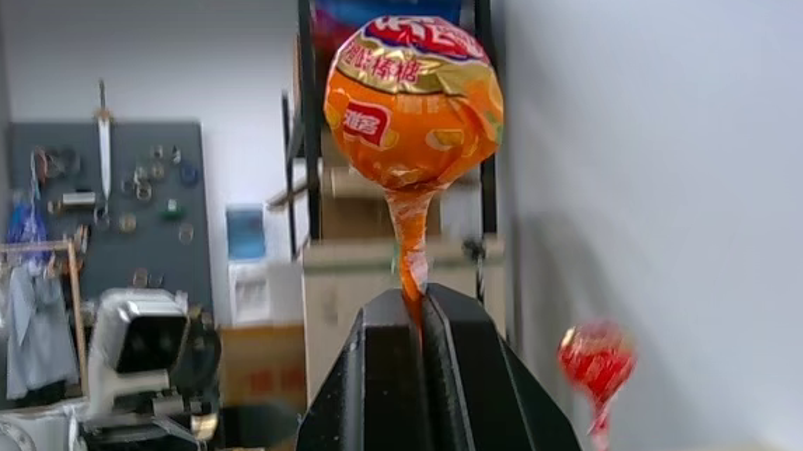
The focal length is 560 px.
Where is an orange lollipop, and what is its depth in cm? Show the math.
Position in the image: (414, 97)
Opposite edges: (368, 178), (503, 118)
Apparent span = √((503 - 368)² + (178 - 118)²) = 148 px
Physical span ≈ 2.6 cm
Depth = focal length · physical span / apparent span = 560 · 2.6 / 148 = 9.8 cm
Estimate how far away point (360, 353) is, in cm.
7.3
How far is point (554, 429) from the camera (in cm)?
6.4
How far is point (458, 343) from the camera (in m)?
0.074
